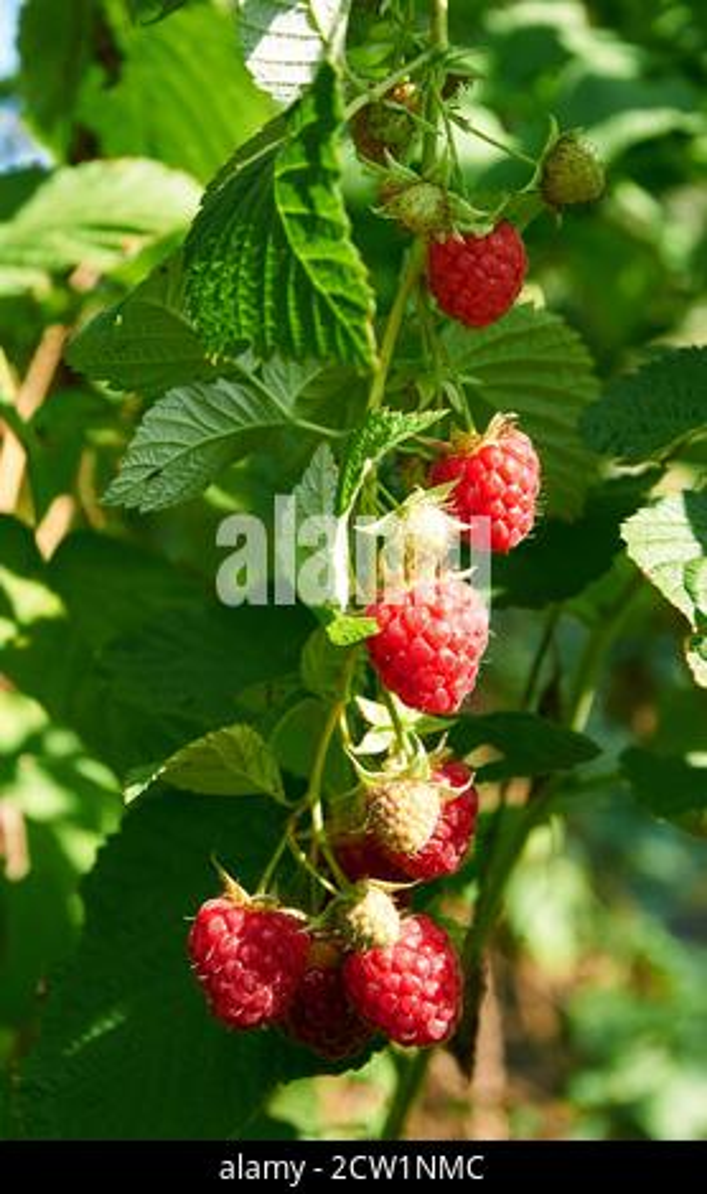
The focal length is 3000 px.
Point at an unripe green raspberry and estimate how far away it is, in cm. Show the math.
Position in the image: (387, 125)
Opposite edges: (362, 156), (413, 85)
Size in pixels = √((413 - 362)² + (156 - 85)²) = 87 px
True size ≈ 1.3 cm
Distance = focal length · true size / size in pixels = 3000 · 1.3 / 87 = 44.8 cm
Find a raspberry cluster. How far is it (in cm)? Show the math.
Position in the image: (425, 674)
Opposite edges: (326, 1055), (563, 148)
Size in pixels = √((563 - 326)² + (1055 - 148)²) = 937 px
True size ≈ 14.3 cm
Distance = focal length · true size / size in pixels = 3000 · 14.3 / 937 = 45.8 cm
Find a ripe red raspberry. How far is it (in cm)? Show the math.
Position in the image: (492, 483)
Opposite edges: (492, 420), (504, 552)
Size in pixels = √((504 - 492)² + (552 - 420)²) = 133 px
True size ≈ 2.0 cm
Distance = focal length · true size / size in pixels = 3000 · 2.0 / 133 = 45.1 cm
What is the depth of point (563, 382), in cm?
54.4
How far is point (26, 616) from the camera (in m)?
0.621
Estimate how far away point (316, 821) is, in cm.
46.6
